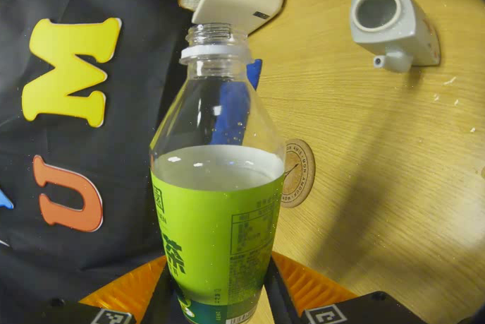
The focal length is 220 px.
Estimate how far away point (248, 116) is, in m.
0.086
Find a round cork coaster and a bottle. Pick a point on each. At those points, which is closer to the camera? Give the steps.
Round cork coaster: pixel (298, 153), depth ≈ 26.9 cm
Bottle: pixel (217, 146), depth ≈ 8.1 cm
Comparison: 8.1 < 26.9
Closer: bottle
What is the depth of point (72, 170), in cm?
57.8
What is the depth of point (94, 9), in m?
0.394
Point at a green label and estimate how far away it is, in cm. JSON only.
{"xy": [217, 224], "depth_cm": 8.2}
